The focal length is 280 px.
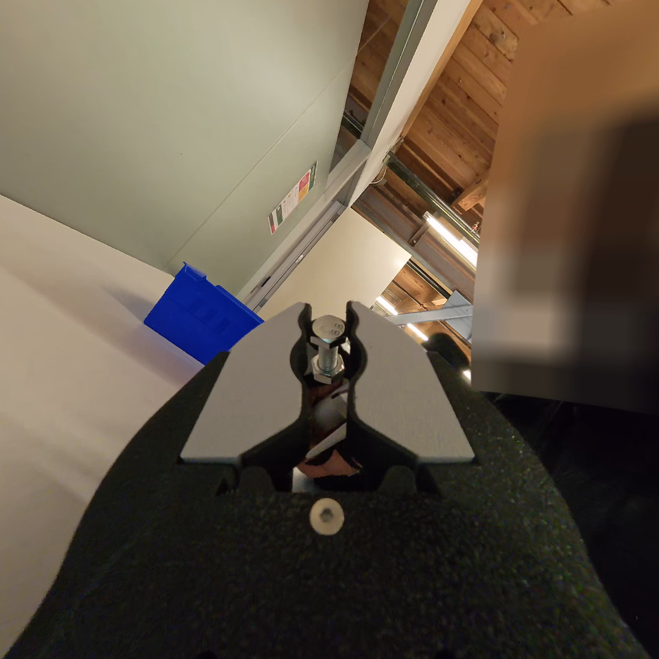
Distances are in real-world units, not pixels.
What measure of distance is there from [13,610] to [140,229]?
87.1 cm

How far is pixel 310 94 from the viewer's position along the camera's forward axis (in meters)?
1.006

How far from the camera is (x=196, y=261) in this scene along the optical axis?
1.148 m

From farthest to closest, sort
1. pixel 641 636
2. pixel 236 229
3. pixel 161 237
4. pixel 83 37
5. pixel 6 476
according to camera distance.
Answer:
pixel 236 229
pixel 161 237
pixel 83 37
pixel 641 636
pixel 6 476

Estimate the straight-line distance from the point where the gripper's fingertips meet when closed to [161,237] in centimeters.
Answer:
92.3

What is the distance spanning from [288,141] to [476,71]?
7.233 feet

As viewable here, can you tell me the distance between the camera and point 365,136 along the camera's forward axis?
7.049ft

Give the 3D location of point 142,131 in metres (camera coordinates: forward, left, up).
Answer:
(0.571, 0.386, 0.408)

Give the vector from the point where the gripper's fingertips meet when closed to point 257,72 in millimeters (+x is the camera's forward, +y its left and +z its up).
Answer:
(579, 187, 662)

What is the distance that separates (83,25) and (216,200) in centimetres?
58.7

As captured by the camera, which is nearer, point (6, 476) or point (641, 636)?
point (6, 476)

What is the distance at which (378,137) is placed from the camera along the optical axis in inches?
82.15

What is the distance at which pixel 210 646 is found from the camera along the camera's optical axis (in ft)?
0.121

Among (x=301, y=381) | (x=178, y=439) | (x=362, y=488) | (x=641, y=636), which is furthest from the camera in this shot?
(x=362, y=488)

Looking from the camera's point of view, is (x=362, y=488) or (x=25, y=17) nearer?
(x=362, y=488)

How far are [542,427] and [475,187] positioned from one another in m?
3.092

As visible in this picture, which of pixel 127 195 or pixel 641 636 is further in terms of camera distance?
pixel 127 195

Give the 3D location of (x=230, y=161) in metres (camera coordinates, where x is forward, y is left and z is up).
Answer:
(0.883, 0.317, 0.536)

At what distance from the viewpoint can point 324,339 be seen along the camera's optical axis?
126mm

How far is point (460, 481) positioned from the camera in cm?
6.0

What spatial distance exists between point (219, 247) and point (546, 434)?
1302 mm

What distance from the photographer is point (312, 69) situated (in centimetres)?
91.5

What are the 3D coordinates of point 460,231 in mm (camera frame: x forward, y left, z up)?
(2962, -1403, 1054)

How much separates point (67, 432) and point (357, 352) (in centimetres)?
16.9

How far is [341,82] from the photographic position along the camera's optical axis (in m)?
1.146

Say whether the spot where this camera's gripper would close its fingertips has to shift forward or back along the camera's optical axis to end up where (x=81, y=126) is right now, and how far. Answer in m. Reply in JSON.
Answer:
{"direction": "forward", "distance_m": 0.327}

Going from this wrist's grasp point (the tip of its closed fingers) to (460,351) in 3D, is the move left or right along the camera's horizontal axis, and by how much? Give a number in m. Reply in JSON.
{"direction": "right", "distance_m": 0.118}
